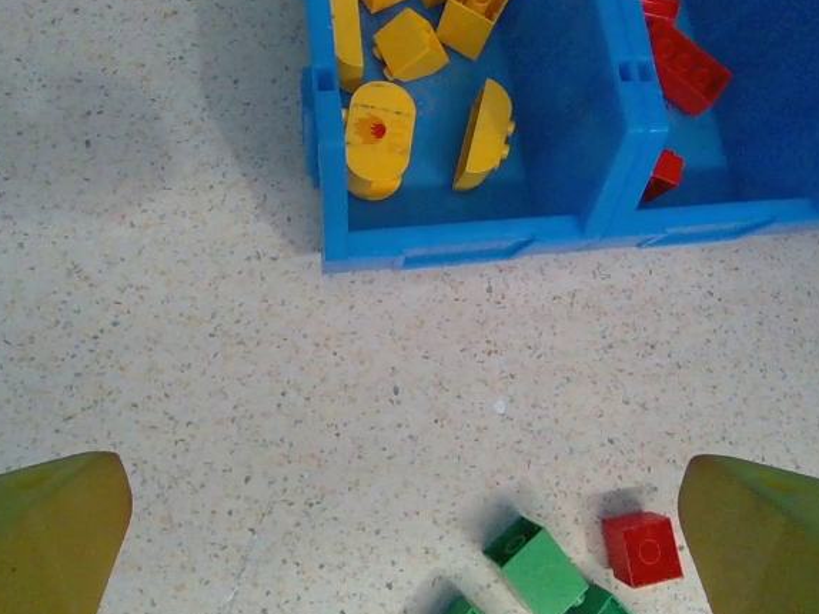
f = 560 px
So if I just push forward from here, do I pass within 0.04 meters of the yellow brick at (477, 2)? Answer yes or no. no
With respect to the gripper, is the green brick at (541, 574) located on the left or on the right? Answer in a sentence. In the photo, the green brick at (541, 574) is found to the right of the gripper.
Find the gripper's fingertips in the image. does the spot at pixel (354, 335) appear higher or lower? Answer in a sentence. In the image, the spot at pixel (354, 335) appears higher than the gripper's fingertips.
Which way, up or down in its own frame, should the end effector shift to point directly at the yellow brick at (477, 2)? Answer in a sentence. In gripper coordinates, the vertical direction toward the yellow brick at (477, 2) is up.
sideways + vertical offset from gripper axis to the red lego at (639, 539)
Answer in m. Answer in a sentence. The in-plane displacement from the gripper axis to the red lego at (639, 539) amounts to 0.133 meters right and 0.194 meters down.
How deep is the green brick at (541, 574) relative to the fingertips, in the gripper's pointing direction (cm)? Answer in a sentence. The approach depth from the fingertips to the green brick at (541, 574) is about 11.9 centimeters.
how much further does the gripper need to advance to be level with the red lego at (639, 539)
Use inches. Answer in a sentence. In the pointing direction, the distance still to close between the jaws and the red lego at (639, 539) is 5.6 inches.
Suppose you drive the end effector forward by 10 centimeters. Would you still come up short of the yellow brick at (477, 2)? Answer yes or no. yes
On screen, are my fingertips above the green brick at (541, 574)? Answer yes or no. Yes.
